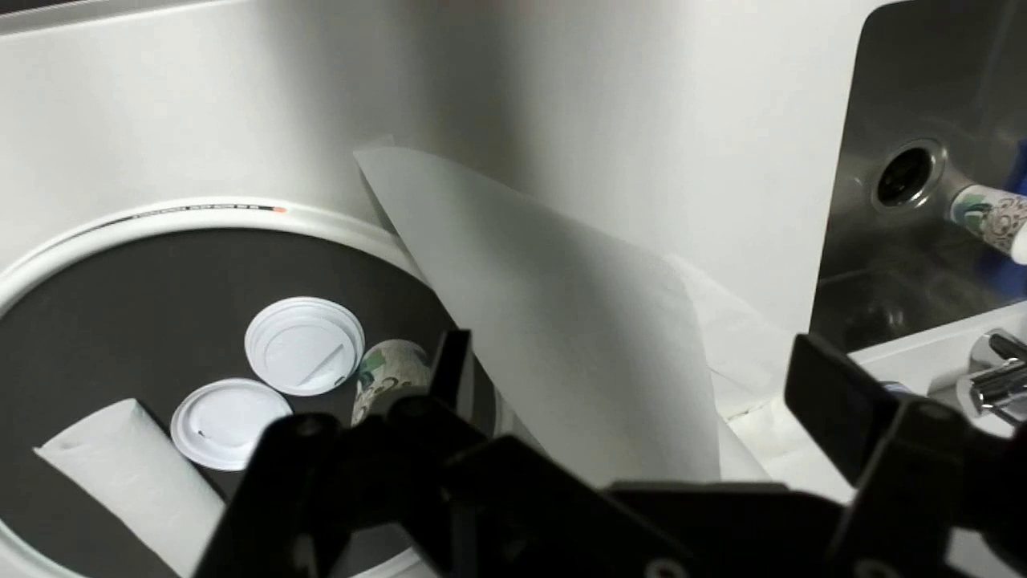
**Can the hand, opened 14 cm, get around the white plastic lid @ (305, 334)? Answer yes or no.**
yes

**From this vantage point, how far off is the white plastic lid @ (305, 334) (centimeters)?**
The white plastic lid @ (305, 334) lies at roughly 46.5 cm from the camera.

